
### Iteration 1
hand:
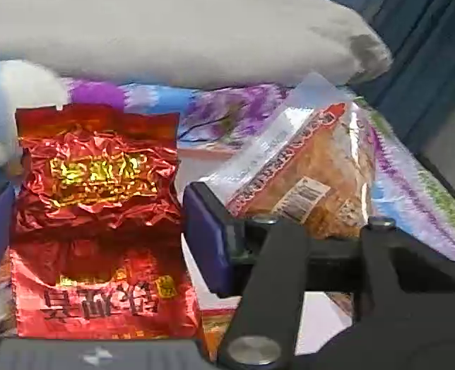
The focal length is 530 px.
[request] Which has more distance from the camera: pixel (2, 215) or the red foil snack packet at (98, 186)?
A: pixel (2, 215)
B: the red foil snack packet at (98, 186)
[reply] B
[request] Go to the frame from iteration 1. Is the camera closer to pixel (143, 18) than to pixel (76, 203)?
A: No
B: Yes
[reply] A
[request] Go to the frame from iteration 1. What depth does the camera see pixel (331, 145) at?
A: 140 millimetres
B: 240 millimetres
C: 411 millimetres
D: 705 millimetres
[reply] B

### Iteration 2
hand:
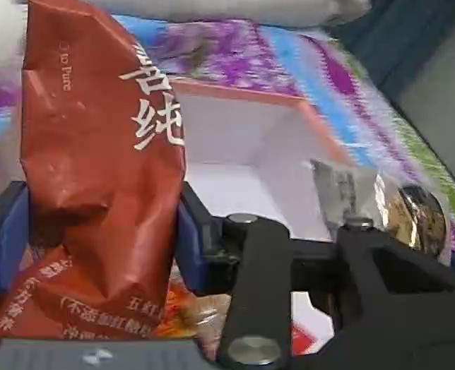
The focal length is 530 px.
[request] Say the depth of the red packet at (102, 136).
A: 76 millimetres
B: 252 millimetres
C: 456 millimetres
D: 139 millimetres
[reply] D
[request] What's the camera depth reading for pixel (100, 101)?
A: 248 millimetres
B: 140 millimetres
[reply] B
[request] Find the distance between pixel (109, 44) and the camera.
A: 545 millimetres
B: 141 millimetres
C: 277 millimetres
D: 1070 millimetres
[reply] B

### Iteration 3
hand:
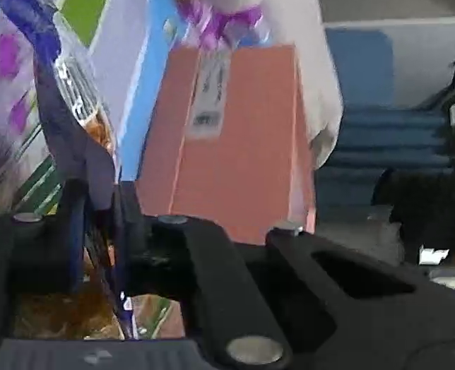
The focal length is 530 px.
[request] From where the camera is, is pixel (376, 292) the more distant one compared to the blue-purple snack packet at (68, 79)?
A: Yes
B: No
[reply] B
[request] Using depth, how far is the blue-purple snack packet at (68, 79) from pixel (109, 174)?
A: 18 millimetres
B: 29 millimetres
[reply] B
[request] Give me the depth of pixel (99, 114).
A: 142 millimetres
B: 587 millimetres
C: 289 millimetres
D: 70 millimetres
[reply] A
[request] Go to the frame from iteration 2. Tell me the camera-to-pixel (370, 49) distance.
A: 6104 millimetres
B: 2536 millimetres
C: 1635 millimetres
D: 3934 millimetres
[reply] B
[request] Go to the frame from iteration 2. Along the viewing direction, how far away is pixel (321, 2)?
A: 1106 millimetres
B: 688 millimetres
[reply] A
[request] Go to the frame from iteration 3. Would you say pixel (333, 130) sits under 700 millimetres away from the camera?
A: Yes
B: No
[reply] B
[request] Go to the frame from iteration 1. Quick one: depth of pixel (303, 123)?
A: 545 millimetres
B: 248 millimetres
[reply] B
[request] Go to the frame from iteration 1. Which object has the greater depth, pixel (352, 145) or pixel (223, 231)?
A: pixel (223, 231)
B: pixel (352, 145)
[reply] B
